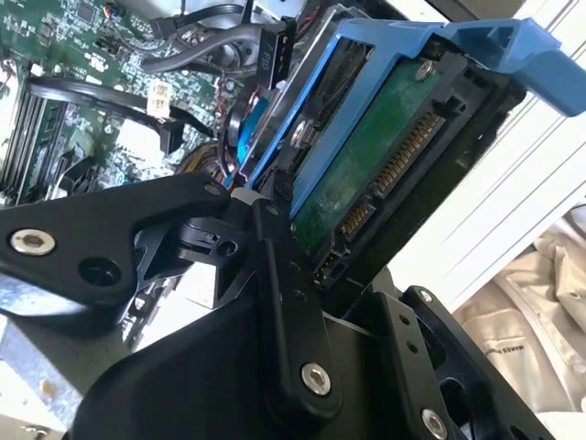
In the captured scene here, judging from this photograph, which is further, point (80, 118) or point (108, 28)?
point (80, 118)

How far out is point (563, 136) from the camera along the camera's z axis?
0.38 metres

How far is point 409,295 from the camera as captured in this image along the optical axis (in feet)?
0.38

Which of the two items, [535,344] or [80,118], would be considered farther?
[535,344]

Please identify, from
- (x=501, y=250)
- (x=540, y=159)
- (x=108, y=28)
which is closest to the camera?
(x=108, y=28)

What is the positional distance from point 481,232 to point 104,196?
0.45 meters

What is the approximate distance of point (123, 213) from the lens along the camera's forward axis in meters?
0.08

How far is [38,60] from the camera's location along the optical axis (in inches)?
12.45

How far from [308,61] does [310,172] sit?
3.98 inches

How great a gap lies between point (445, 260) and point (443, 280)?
0.03 metres

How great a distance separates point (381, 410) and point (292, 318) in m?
0.03

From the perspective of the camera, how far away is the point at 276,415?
0.197ft

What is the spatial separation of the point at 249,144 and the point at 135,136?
0.489 ft

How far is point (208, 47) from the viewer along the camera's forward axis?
149 millimetres

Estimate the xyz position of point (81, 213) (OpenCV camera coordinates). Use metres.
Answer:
(-0.043, -0.001, 0.074)

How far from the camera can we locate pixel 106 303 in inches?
2.42

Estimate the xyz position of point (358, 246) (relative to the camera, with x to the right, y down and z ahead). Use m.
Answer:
(0.019, 0.008, 0.102)

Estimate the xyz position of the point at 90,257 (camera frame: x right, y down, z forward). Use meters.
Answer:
(-0.037, 0.007, 0.066)

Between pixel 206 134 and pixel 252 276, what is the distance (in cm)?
20.6

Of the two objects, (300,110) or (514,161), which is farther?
(514,161)

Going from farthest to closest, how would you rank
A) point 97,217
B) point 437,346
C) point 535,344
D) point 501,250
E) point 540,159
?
point 535,344 > point 501,250 > point 540,159 > point 437,346 > point 97,217

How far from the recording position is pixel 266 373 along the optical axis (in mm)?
66

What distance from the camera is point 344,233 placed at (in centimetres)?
10.5
